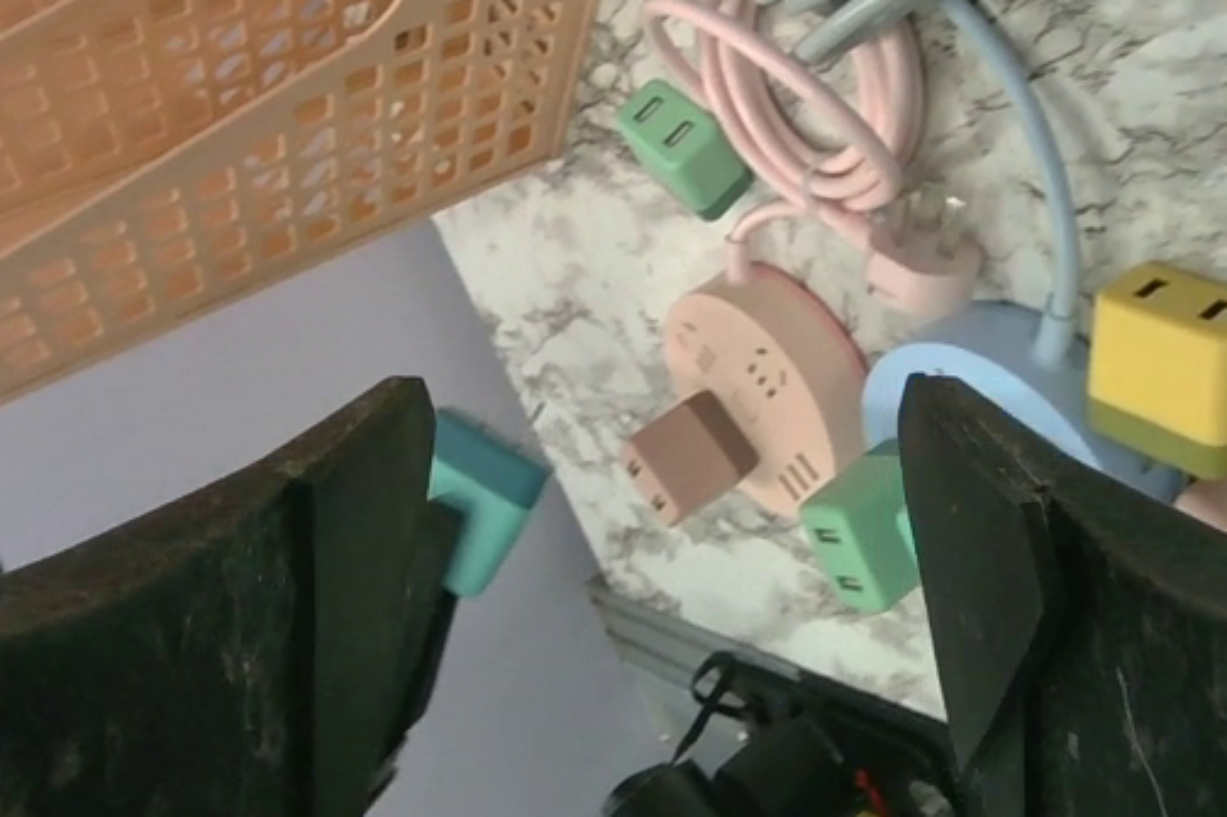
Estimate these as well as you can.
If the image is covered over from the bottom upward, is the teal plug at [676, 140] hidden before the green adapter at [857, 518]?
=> no
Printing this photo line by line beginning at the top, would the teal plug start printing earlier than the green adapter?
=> yes
